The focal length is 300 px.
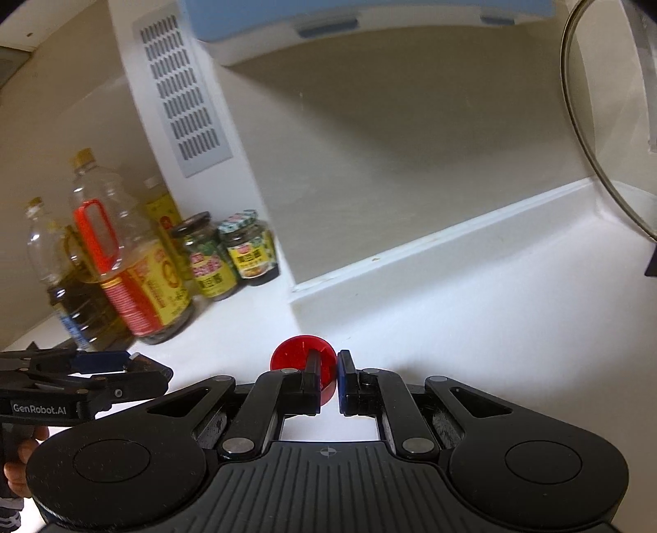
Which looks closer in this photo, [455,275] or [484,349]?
[484,349]

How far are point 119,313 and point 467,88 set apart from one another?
20.12 inches

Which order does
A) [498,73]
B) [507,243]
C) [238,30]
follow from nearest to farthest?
[238,30], [498,73], [507,243]

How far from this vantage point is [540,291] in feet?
0.83

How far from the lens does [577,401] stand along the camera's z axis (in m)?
0.15

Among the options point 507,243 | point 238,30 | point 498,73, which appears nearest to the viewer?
point 238,30

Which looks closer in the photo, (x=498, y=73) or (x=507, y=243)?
(x=498, y=73)

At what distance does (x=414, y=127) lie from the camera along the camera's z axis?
0.24 meters

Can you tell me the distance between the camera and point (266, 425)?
0.214 feet

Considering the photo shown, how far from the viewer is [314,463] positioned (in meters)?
0.05

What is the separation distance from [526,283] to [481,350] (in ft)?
0.35

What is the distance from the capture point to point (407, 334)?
0.27 metres

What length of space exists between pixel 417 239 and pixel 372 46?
188 millimetres

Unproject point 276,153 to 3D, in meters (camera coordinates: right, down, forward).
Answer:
(-0.040, -0.104, 0.232)

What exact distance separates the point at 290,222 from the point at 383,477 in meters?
0.23

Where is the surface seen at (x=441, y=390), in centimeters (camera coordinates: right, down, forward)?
(3.3, 3.1, 8.1)

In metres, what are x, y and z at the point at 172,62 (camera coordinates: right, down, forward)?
(-0.234, -0.335, 0.333)

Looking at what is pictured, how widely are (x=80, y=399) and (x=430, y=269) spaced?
303mm

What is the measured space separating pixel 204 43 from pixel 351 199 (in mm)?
175

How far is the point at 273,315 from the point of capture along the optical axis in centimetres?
37.1

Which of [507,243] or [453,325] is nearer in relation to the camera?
[453,325]

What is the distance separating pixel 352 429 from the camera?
205 millimetres

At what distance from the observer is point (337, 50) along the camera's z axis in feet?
0.65
